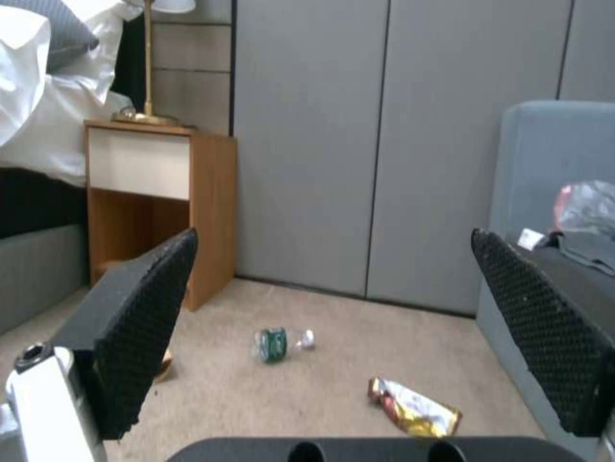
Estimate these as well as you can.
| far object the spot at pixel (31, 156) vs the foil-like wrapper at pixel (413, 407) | spot at pixel (31, 156) |
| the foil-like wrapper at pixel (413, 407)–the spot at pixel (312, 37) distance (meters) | 0.970 |
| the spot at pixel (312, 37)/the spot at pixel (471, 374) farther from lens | spot at pixel (312, 37) |
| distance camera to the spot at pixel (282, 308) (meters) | 1.127 |
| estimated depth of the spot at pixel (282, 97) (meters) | 1.198 |
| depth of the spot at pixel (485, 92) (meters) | 1.054 |
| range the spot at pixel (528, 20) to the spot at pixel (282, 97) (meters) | 0.849 |
